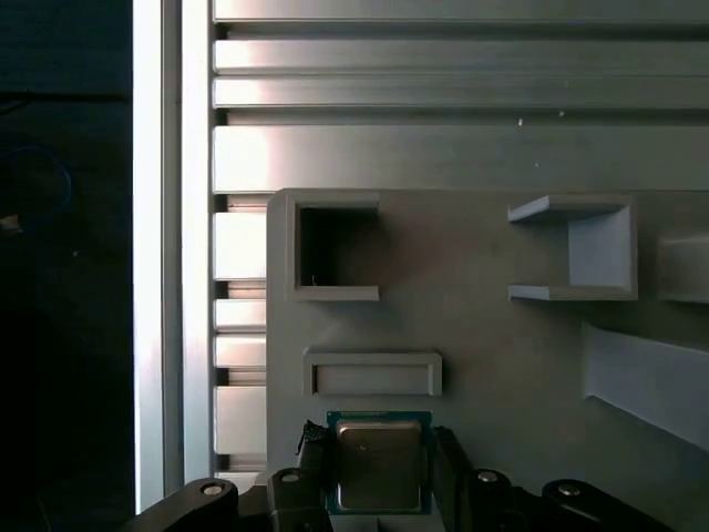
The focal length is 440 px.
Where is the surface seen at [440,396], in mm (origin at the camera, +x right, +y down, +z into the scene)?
(38, 56, 195)

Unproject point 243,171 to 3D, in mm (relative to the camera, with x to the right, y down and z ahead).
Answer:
(-51, -46, 201)

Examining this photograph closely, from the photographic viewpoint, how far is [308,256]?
174 mm

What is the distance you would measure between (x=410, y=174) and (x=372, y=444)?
117 mm

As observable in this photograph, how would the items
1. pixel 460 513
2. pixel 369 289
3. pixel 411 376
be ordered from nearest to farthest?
1. pixel 460 513
2. pixel 369 289
3. pixel 411 376

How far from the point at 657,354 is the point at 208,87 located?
0.214 m

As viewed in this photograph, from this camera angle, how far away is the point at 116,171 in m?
1.046

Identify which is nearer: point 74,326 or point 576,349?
point 576,349

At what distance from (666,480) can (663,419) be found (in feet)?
0.243

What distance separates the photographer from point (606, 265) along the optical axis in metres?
0.168

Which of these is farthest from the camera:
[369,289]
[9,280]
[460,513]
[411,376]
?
[9,280]

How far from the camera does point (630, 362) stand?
16.5cm

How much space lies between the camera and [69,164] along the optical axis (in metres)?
1.048

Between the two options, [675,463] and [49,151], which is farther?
[49,151]

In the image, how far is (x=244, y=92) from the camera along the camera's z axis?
202mm

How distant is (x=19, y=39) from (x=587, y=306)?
4.502 ft

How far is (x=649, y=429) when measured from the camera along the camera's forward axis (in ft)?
0.644

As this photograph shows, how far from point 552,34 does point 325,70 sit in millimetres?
108

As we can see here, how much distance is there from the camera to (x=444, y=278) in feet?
0.640

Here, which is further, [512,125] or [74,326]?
[74,326]

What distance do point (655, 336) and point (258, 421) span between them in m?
0.184

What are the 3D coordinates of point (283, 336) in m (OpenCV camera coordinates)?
(-0.032, 0.029, 0.194)

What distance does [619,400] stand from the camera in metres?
0.173
